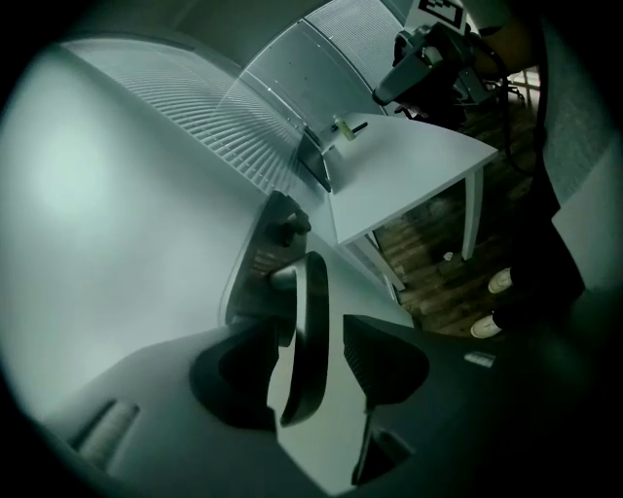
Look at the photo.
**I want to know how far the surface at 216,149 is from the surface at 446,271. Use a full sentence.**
The straight-line distance between the surface at 216,149 and the surface at 446,271 is 1220 millimeters.

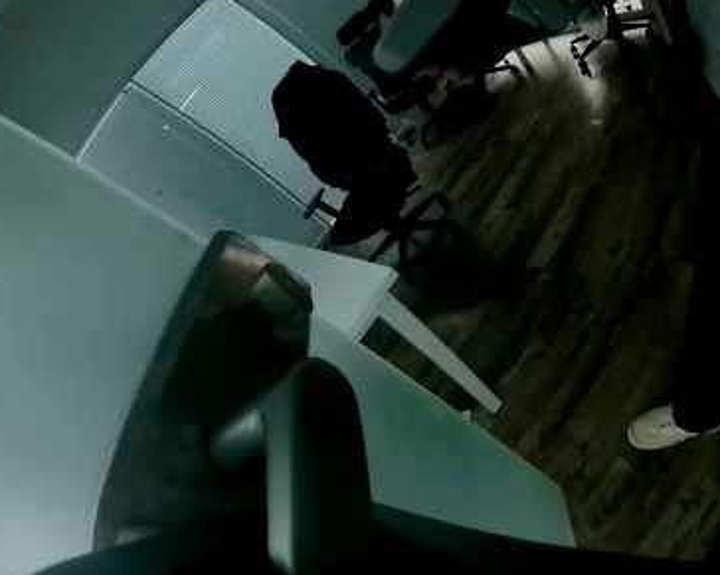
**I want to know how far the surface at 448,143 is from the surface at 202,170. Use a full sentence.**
The straight-line distance between the surface at 448,143 and the surface at 202,170 is 1965 millimeters.

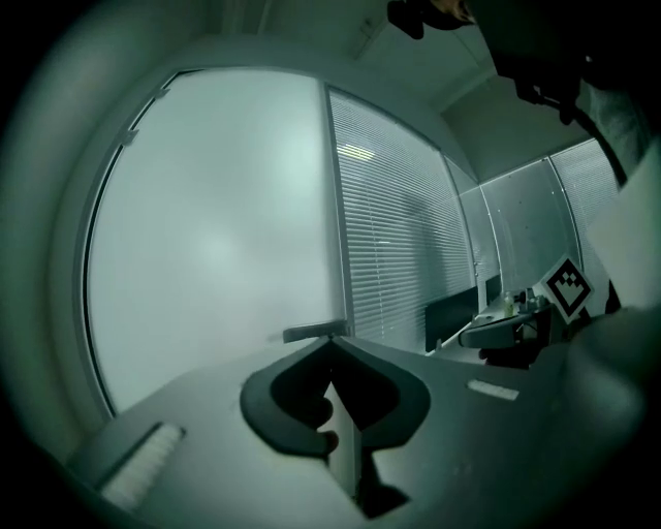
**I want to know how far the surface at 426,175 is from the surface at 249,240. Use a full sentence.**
The straight-line distance between the surface at 426,175 and the surface at 249,240 is 1170 millimeters.

